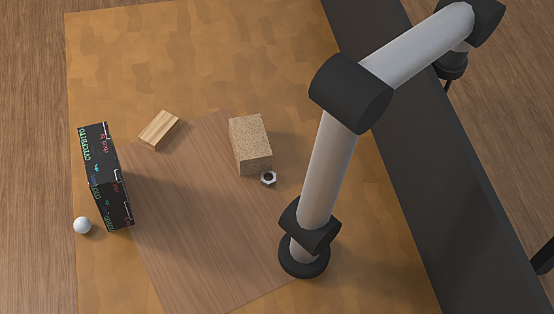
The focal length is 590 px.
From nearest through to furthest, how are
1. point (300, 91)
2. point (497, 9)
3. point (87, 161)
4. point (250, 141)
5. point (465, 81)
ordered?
point (497, 9) < point (87, 161) < point (250, 141) < point (300, 91) < point (465, 81)

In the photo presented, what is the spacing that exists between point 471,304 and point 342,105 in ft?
1.78

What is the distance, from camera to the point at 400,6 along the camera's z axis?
1.30 m

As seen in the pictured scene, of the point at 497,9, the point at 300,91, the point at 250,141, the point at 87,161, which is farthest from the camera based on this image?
the point at 300,91

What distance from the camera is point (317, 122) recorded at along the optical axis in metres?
1.59

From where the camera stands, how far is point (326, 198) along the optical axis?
1099mm

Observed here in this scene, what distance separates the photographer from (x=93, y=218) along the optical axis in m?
1.40

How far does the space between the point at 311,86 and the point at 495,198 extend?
0.40m

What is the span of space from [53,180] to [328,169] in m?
1.70

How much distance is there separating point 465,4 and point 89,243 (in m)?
0.96

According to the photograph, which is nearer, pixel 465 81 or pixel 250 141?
pixel 250 141

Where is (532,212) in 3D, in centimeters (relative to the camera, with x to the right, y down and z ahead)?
(105.3, 23.0, 242.1)

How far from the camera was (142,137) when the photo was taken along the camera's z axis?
149.9 cm

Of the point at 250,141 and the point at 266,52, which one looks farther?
the point at 266,52

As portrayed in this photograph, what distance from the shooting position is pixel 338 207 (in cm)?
144.9

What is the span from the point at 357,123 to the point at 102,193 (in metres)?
0.62

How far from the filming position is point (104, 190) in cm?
123.6

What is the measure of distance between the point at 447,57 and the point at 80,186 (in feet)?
2.98

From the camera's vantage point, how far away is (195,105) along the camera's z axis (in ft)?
5.26

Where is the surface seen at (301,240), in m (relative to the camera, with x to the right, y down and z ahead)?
(0.050, 0.171, 1.207)

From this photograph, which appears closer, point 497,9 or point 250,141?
point 497,9

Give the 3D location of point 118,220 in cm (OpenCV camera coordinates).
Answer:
(-36.4, 14.5, 135.3)

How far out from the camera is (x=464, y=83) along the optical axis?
279.8 cm
